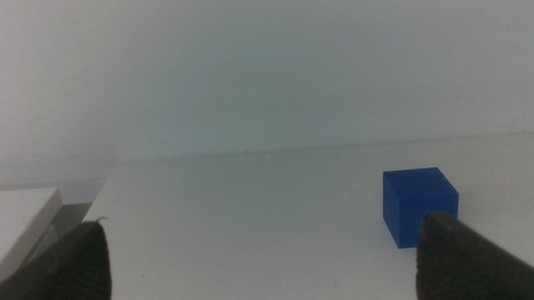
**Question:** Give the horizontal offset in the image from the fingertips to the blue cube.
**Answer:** 14.5 centimetres to the right.

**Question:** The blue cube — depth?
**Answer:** About 43.9 centimetres.

